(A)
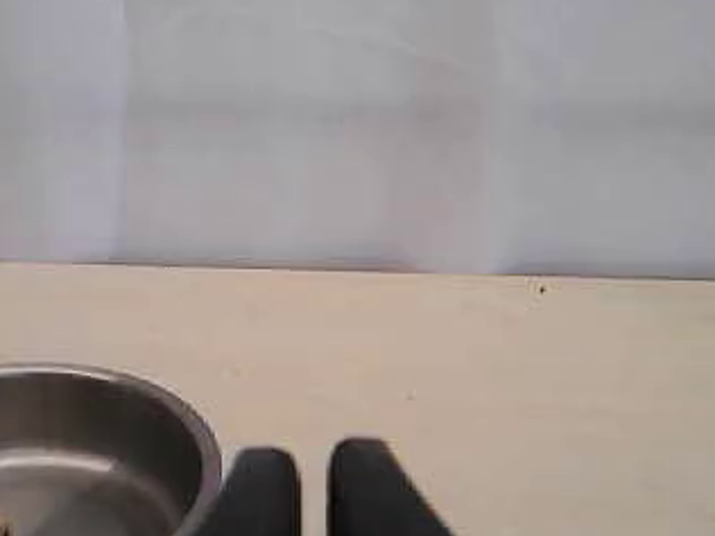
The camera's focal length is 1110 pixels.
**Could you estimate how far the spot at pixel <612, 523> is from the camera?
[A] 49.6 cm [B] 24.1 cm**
A

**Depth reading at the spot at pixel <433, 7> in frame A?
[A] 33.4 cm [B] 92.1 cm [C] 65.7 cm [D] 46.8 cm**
C

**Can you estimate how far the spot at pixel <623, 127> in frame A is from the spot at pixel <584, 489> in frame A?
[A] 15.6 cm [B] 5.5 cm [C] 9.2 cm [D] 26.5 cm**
D

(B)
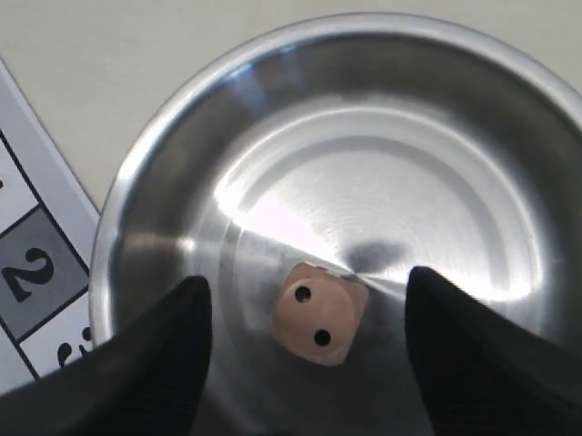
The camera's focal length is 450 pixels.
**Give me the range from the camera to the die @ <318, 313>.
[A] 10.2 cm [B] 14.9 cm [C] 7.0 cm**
B

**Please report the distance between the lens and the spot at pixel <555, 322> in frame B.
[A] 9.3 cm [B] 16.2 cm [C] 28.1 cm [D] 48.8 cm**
B

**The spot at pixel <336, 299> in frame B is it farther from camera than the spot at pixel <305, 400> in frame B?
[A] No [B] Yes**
A

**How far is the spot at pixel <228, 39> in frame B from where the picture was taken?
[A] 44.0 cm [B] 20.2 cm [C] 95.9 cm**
B

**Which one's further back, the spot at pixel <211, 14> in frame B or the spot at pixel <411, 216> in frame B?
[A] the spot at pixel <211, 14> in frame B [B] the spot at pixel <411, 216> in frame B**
A

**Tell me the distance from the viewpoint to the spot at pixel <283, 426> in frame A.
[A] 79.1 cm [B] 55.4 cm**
B

